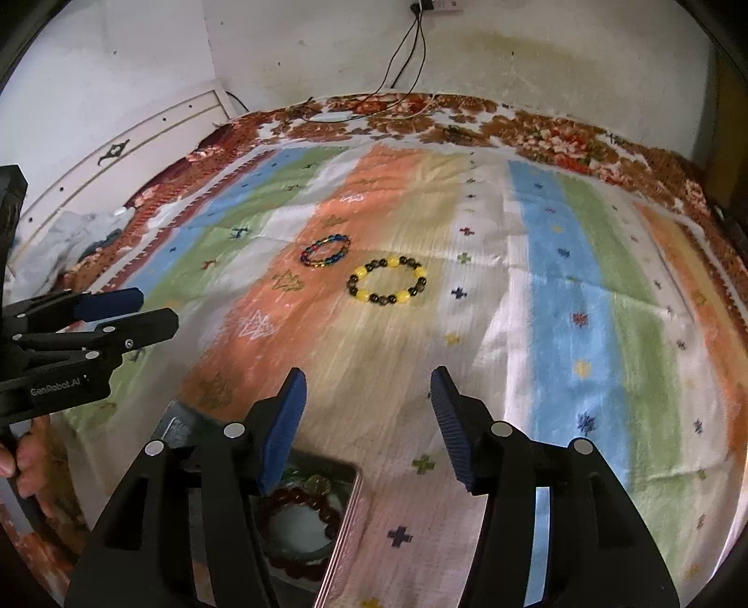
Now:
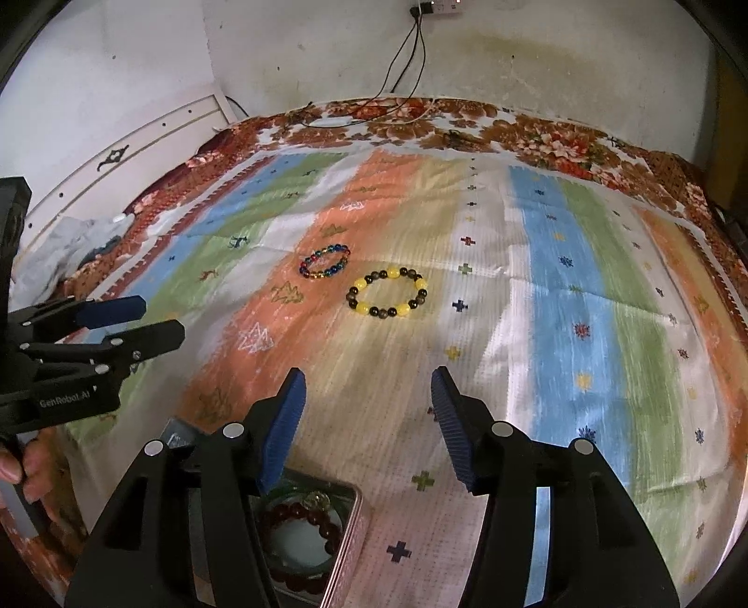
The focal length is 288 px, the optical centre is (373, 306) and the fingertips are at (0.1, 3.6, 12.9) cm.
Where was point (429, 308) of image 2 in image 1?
[429, 295]
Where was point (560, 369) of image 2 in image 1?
[559, 356]
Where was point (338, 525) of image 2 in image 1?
[338, 510]
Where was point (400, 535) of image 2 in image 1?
[401, 519]
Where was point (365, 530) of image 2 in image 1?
[365, 514]
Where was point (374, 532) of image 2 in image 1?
[375, 516]
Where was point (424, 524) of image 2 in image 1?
[425, 509]
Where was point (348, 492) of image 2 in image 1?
[348, 476]
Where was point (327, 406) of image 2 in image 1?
[329, 391]
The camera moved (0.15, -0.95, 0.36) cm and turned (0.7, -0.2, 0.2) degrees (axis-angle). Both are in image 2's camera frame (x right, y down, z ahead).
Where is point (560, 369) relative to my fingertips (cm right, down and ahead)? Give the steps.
In image 1: (559, 356)
Lens distortion: too large to triangulate
Depth: about 22.4 cm
Right of the camera: about 17.6 cm
Down from the camera: about 5.9 cm
From the fingertips = (right, down, depth) - fingertips = (17.6, 5.9, 22.4) - (0.1, 3.6, 12.9) = (17.5, 2.3, 9.5) cm
Is that point where the fingertips would close? no
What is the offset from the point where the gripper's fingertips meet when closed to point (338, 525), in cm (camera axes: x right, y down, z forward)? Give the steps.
In image 1: (338, 510)
Lens distortion: too large to triangulate
Depth: about 15.4 cm
Right of the camera: about -2.4 cm
Down from the camera: about 15.0 cm
From the fingertips = (right, down, depth) - fingertips = (-2.4, 15.0, 15.4) - (0.1, 3.6, 12.9) = (-2.5, 11.4, 2.5) cm
Is that point where the fingertips would close? no
